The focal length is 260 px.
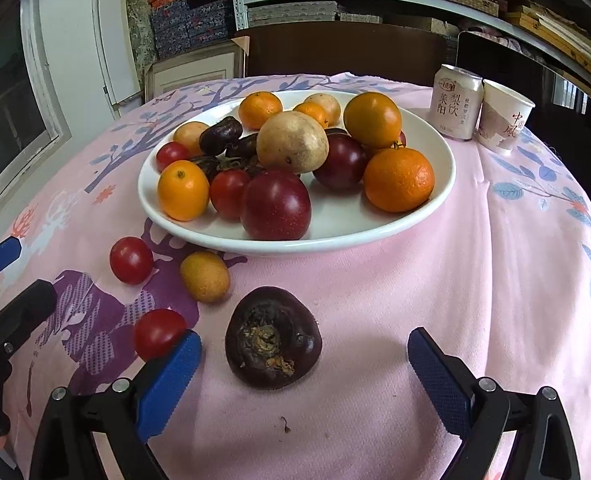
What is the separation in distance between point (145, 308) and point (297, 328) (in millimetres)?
98

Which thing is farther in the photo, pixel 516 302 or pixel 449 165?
pixel 449 165

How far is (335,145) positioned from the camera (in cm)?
15.7

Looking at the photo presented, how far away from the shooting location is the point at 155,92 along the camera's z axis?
109.5cm

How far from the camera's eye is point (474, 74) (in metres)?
0.213

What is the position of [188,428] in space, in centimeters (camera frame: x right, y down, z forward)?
(-5.2, 8.7, 8.9)

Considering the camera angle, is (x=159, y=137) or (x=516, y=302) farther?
(x=159, y=137)

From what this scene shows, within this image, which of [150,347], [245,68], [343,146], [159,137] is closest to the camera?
[150,347]

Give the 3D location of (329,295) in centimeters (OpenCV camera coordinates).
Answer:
(1.8, 2.9, 13.3)

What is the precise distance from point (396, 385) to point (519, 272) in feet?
0.393

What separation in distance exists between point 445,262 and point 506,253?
5.7cm

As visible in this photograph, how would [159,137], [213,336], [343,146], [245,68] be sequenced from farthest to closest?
[245,68], [159,137], [343,146], [213,336]

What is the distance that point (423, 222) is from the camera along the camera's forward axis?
0.538 ft

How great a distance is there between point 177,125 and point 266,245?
0.328m

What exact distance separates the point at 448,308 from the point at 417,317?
2.0 cm

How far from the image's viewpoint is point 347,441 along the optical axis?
3.24 inches

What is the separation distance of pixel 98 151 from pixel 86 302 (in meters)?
0.339

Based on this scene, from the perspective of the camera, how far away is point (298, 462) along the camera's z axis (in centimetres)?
7.8

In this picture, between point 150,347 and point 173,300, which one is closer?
point 150,347

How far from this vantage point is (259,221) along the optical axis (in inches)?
5.10

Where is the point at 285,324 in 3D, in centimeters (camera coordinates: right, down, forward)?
(-0.4, 3.5, 10.3)

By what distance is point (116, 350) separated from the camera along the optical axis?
11.6 cm

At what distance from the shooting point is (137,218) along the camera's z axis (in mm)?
190
